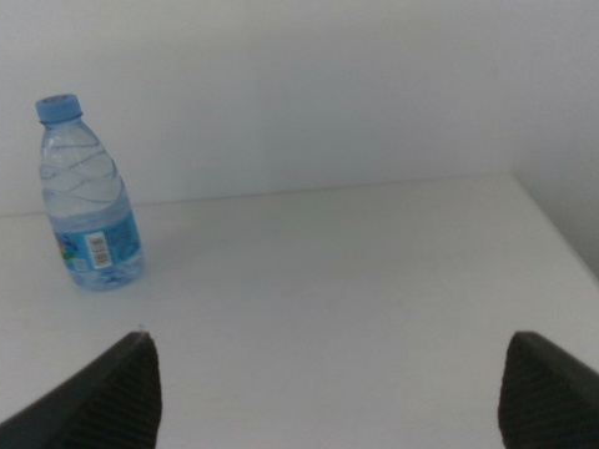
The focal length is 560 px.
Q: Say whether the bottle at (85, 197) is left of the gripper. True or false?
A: True.
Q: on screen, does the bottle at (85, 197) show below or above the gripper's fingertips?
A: In the picture, the bottle at (85, 197) is above the gripper's fingertips.
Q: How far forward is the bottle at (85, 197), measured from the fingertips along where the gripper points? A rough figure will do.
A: Close to 34 cm.
